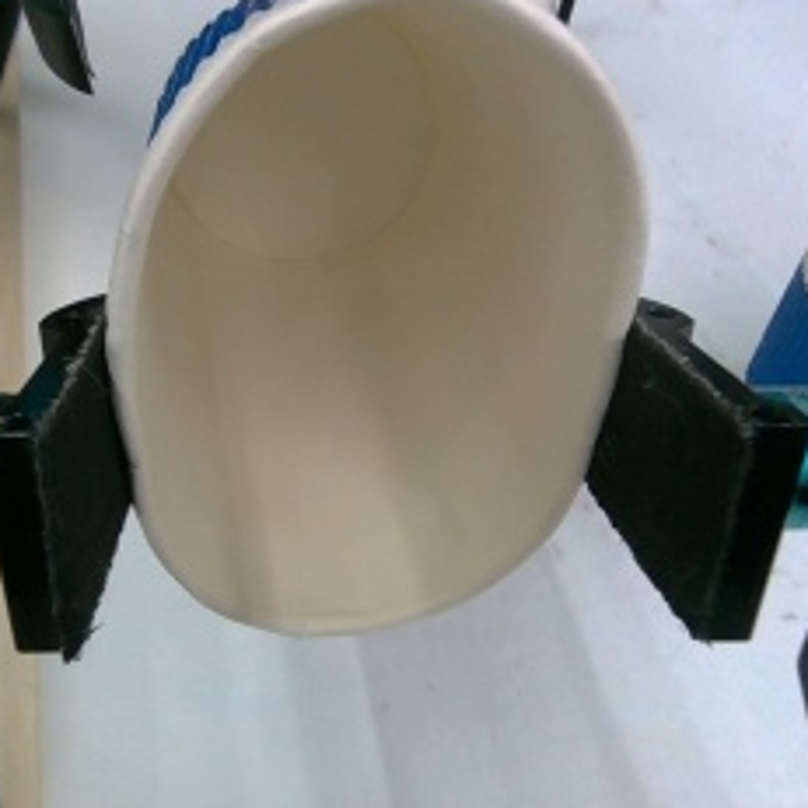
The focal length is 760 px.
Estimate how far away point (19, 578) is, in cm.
7.7
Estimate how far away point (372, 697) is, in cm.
21.9
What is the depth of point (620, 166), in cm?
8.7
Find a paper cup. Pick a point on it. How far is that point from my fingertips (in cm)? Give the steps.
Where the fingertips would meet: at (357, 431), depth ≈ 11.2 cm
Paper cup: at (376, 274), depth ≈ 16.0 cm
Forward = object depth - fingertip depth = 16.0 - 11.2 = 4.8 cm
Right of the fingertips ≈ 0.8 cm
Down from the fingertips ≈ -3.0 cm
Distance = √(forward² + right² + down²) = √(4.8² + 0.8² + (-3.0)²) = 5.7 cm
